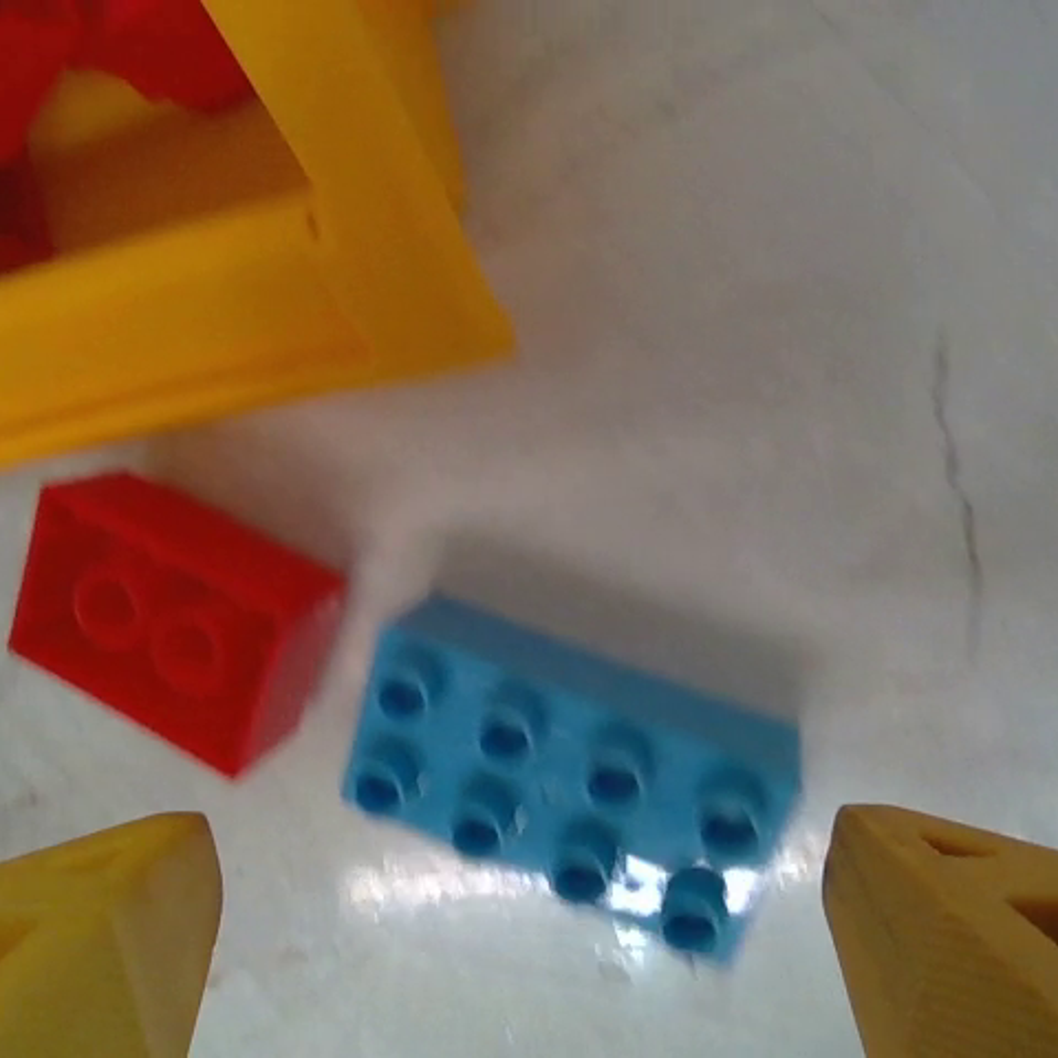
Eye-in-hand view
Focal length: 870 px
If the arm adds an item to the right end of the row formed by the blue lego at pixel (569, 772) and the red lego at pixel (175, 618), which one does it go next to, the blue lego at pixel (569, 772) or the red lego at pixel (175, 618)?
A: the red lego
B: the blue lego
B
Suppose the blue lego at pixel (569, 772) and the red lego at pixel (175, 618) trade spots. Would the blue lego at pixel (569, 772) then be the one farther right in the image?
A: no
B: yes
A
